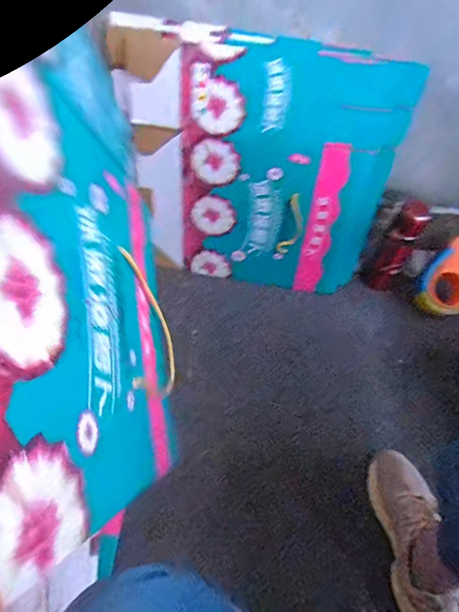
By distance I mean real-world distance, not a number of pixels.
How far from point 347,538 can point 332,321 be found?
43.5 centimetres

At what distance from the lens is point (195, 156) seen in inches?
30.79

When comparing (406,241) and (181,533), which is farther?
(406,241)

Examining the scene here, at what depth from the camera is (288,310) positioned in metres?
0.94

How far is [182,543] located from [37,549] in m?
0.55

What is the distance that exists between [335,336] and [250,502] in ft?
1.32

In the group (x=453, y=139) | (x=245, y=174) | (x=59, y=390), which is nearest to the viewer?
(x=59, y=390)

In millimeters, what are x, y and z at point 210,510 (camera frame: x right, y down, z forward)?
(-35, 367, 730)

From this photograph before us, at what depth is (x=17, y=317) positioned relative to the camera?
0.23 meters

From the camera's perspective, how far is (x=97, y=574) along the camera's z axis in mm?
594

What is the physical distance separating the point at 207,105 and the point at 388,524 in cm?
78.1

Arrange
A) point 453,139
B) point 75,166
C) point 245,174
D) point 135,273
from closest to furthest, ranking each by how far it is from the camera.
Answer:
point 75,166 → point 135,273 → point 245,174 → point 453,139

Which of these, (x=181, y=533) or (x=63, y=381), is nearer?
(x=63, y=381)

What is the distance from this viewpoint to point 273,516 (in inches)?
28.75

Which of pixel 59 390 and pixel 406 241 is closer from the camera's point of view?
pixel 59 390

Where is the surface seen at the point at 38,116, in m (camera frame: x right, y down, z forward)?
(-0.132, -0.131, 0.281)

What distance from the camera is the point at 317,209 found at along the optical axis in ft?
2.70

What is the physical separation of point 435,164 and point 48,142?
99.2 centimetres

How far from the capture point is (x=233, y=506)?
738 millimetres

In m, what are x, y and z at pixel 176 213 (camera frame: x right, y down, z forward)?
(-0.115, -0.200, 0.884)

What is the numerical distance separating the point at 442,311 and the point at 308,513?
0.52m

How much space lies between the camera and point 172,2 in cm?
69.6

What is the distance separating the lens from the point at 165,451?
17.24 inches
